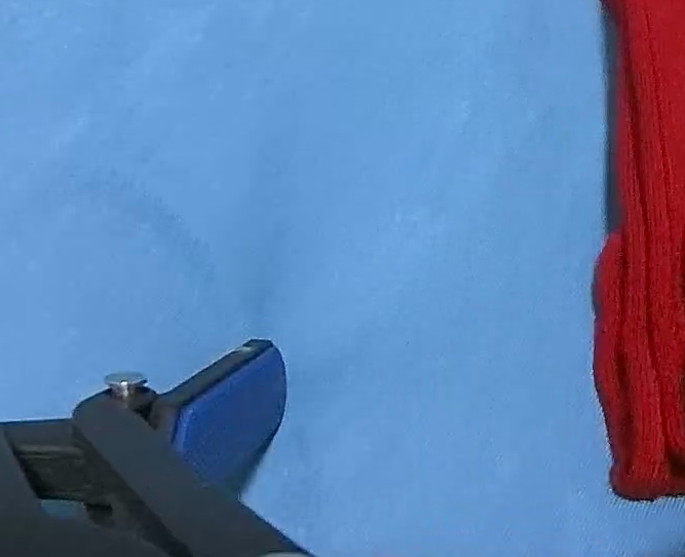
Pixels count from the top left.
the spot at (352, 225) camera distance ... 15.9 cm
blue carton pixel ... No blue carton in view
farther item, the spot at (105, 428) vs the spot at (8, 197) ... The spot at (8, 197)
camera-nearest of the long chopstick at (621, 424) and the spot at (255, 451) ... No long chopstick in this image
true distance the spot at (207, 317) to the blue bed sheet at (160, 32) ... 9.0 cm
